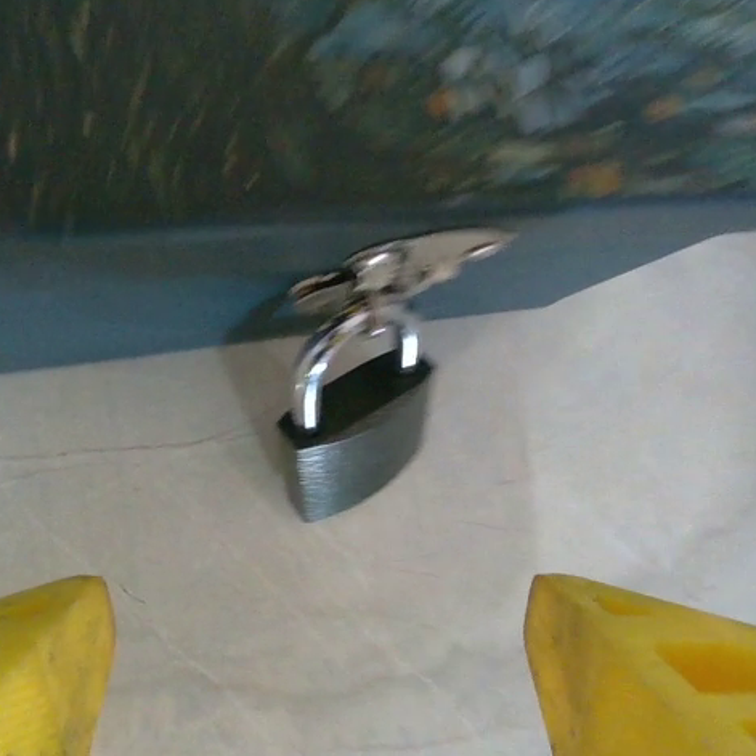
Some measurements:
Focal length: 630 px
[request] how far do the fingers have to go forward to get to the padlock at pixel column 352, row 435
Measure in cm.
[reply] 2.7 cm
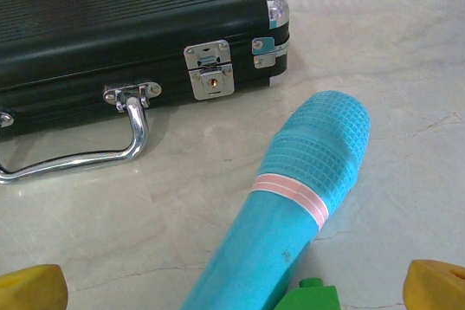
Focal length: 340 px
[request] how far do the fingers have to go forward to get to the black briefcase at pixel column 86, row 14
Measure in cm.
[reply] 15.3 cm
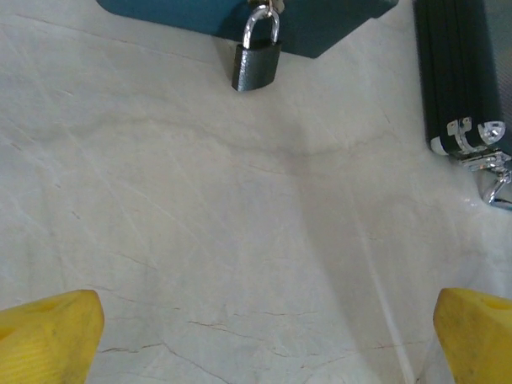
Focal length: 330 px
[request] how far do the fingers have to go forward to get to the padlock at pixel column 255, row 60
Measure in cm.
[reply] 14.5 cm
